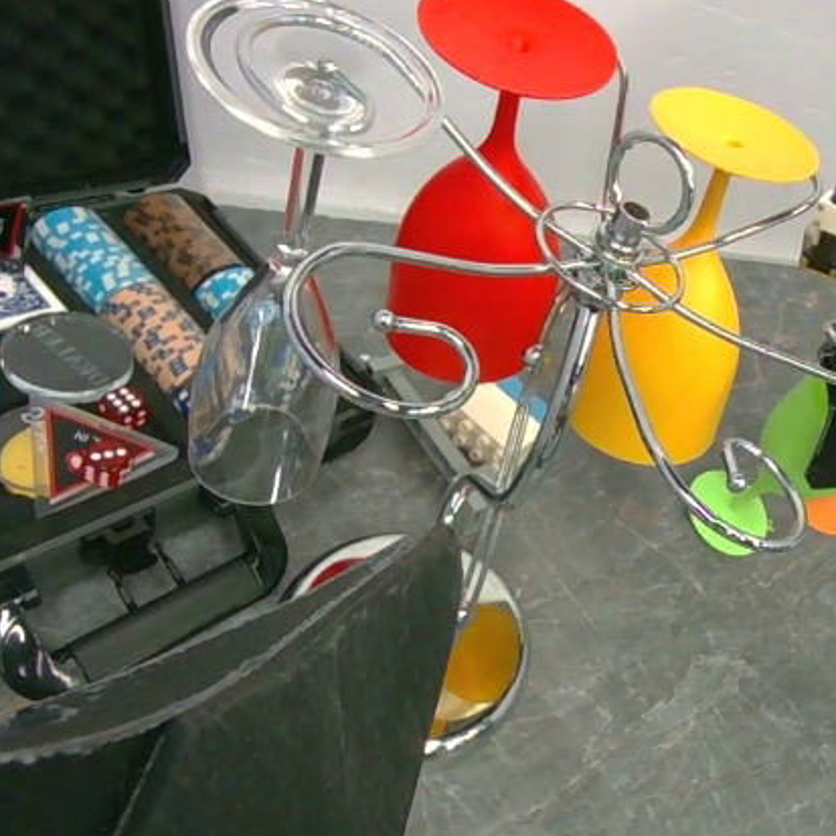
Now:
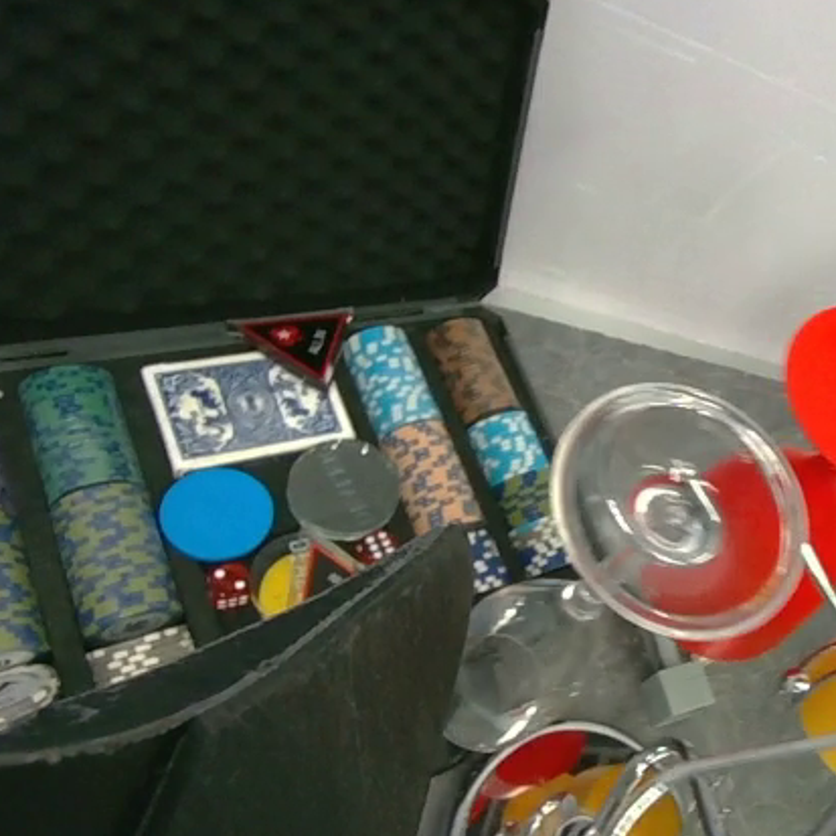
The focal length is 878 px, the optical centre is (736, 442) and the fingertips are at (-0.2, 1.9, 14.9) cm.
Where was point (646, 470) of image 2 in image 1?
[290, 67]
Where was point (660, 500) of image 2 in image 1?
[309, 86]
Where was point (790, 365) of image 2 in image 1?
[424, 22]
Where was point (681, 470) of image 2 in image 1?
[322, 66]
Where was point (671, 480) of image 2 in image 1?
[314, 73]
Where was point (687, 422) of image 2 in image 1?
[321, 34]
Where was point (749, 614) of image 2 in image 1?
[406, 147]
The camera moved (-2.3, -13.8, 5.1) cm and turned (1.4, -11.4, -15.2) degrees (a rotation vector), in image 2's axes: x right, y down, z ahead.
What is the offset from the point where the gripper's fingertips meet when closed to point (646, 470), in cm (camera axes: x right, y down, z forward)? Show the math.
Match in image 1: (290, 67)
Lens distortion: small
With the camera's turn undone = (290, 67) rotated by (-1.4, 11.4, 15.2) degrees = (593, 41)
Disparity in y = 41 − 470 = -429 px
Pixels from centre = 41 − 442 = -401 px
Depth = (focal length × move down − pixels from centre × move ahead) / disparity = (878 × (-13.8) − (-401) × 5.1) / (-429) = (-12116.4 − (-2045.1)) / (-429) = -10071.3 / (-429) = 23.5 cm
Right of the camera = (x − centre x) × depth / focal length = (646 − 736) × 23.5 / 878 = -2.4 cm
Down from the camera = (y − centre y) × depth / focal length = (470 − 442) × 23.5 / 878 = 0.7 cm
Offset = (right, down, depth) − fingertips = (-2.4, 0.7, 23.5) − (-0.2, 1.9, 14.9) = (-2.2, -1.2, 8.6) cm
Between the fingers? no
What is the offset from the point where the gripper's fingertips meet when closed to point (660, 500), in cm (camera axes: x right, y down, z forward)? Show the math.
Match in image 1: (309, 86)
Lens distortion: small
With the camera's turn undone = (309, 86) rotated by (-1.4, 11.4, 15.2) degrees = (604, 61)
Disparity in y = 61 − 500 = -439 px
Pixels from centre = 61 − 442 = -381 px
Depth = (focal length × move down − pixels from centre × move ahead) / disparity = (878 × (-13.8) − (-381) × 5.1) / (-439) = (-12116.4 − (-1943.1)) / (-439) = -10173.3 / (-439) = 23.2 cm
Right of the camera = (x − centre x) × depth / focal length = (660 − 736) × 23.2 / 878 = -2.0 cm
Down from the camera = (y − centre y) × depth / focal length = (500 − 442) × 23.2 / 878 = 1.5 cm
Offset = (right, down, depth) − fingertips = (-2.0, 1.5, 23.2) − (-0.2, 1.9, 14.9) = (-1.8, -0.4, 8.3) cm
Between the fingers? no
